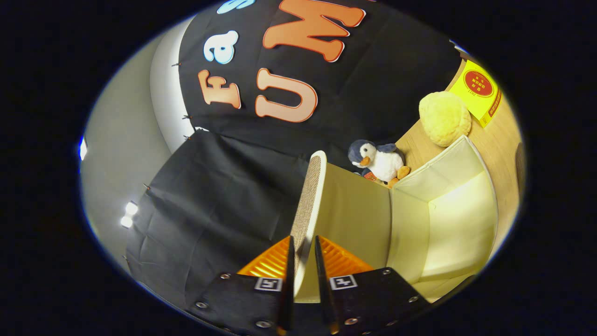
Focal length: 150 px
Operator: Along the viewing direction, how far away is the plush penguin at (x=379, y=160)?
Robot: 43.1 centimetres
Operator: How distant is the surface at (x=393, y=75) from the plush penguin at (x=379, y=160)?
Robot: 36.5 centimetres
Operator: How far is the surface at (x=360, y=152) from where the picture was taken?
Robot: 43.4 centimetres
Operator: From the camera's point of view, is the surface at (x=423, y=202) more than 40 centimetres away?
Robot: no
